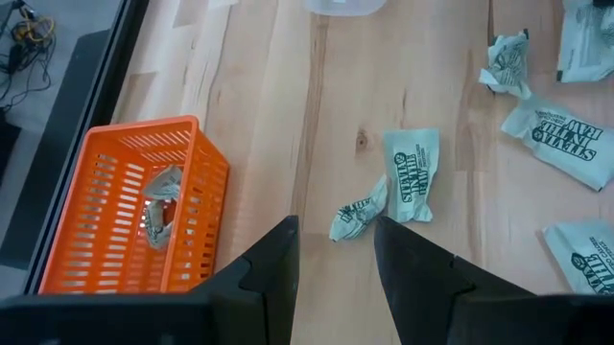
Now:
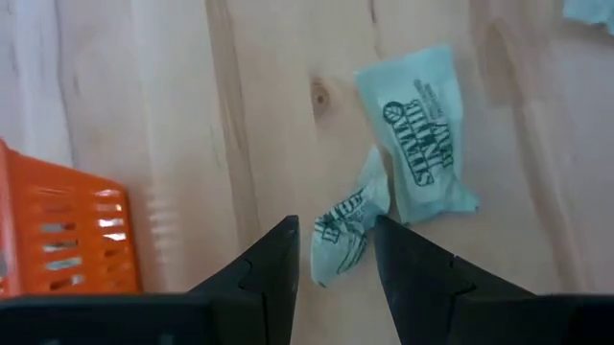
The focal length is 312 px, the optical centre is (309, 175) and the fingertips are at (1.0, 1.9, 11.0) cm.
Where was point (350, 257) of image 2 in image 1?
[353, 232]
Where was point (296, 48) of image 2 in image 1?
[356, 111]
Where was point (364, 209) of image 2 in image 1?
[368, 208]
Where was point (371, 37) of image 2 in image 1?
[400, 116]
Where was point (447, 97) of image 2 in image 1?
[430, 157]
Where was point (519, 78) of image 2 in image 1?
[475, 157]
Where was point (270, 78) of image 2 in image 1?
[336, 123]
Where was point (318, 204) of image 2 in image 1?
[344, 200]
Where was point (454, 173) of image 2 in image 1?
[424, 199]
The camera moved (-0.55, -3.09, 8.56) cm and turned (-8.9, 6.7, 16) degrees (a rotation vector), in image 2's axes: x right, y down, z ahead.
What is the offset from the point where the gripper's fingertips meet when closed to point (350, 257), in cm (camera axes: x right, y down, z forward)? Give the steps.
Match in image 1: (353, 232)
Lens distortion: small
With the camera's turn undone = (353, 232) rotated by (8.9, -6.7, -16) degrees = (323, 174)
Parallax in y = 174 - 257 = -83 px
Pixels from centre = 174 - 175 = -1 px
Depth = (focal length · move down - pixels from centre · move ahead) / parallax = (312 · (-3.09) - (-1) · 8.56) / (-83) = (-964.08 - (-8.56)) / (-83) = -955.52 / (-83) = 11.5 cm
Right of the camera = (x - centre x) · depth / focal length = (350 - 309) · 11.5 / 312 = 1.5 cm
Down from the camera = (y - centre y) · depth / focal length = (257 - 175) · 11.5 / 312 = 3.0 cm
From the fingertips = (right, down, depth) - fingertips = (1.5, 3.0, 11.5) - (1.0, 1.9, 11.0) = (0.5, 1.1, 0.5) cm
Between the fingers? maybe
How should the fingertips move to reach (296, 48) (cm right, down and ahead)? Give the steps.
Match in image 1: (356, 111)
Lens distortion: small
With the camera's turn undone = (356, 111) rotated by (8.9, -6.7, -16) degrees = (294, 54)
Parallax in y = 54 - 48 = 6 px, too small to triangulate
Depth by eye ≈ 13.4 cm
Right of the camera = (x - centre x) · depth / focal length = (296 - 309) · 13.4 / 312 = -0.6 cm
Down from the camera = (y - centre y) · depth / focal length = (48 - 175) · 13.4 / 312 = -5.5 cm
From the fingertips = (right, down, depth) - fingertips = (-0.6, -5.5, 13.4) - (1.0, 1.9, 11.0) = (-1.6, -7.4, 2.4) cm
Between the fingers? no
